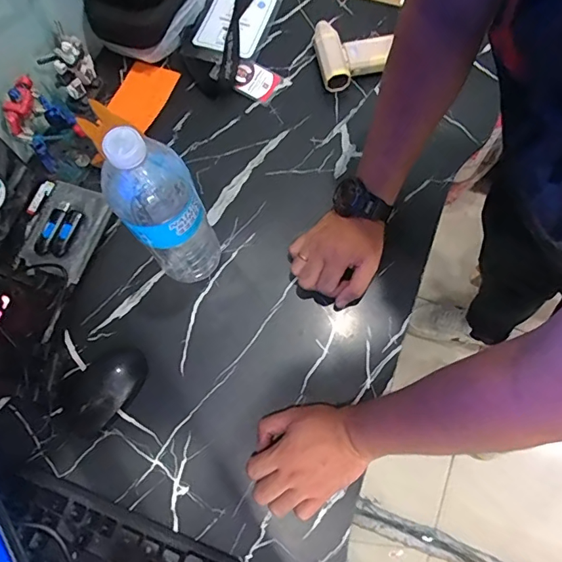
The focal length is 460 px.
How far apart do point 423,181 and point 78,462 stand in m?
0.555

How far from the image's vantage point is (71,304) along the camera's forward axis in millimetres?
587

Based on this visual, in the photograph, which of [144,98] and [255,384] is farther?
[144,98]

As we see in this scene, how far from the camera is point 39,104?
0.599m

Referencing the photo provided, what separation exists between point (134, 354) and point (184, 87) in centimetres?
40.4

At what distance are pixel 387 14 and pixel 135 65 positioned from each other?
39.4cm

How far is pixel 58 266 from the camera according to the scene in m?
0.556

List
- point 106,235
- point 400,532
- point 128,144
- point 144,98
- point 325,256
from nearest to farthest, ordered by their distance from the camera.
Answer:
point 128,144
point 325,256
point 106,235
point 144,98
point 400,532

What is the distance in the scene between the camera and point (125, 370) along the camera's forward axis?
1.792ft

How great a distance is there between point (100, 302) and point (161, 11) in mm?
417

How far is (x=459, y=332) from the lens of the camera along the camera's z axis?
4.143ft

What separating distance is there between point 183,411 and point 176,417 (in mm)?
11

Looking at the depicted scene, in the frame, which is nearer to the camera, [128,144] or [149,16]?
[128,144]

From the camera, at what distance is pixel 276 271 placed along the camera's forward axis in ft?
1.969

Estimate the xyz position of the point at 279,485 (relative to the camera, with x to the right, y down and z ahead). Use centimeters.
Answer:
(-0.2, 21.3, 48.2)

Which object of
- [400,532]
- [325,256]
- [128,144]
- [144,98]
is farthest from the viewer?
[400,532]

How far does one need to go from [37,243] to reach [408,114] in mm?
471

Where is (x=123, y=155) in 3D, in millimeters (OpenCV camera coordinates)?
(-124, -98, 363)

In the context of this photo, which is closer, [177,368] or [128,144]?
[128,144]

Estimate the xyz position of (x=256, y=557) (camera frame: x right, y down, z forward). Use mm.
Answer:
(-26, 297, 497)

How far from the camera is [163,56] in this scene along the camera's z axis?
27.59 inches

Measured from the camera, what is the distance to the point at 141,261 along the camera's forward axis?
2.005 feet

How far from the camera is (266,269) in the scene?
0.603 m
